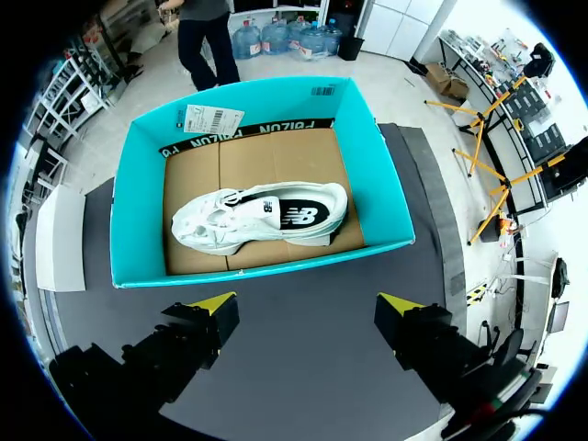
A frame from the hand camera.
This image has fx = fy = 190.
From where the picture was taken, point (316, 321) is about 32cm away.
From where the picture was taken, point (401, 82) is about 158cm away.
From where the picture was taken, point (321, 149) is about 38cm away.
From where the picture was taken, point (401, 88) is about 155cm away.
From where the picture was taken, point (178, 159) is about 34cm away.
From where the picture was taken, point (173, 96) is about 125cm away.
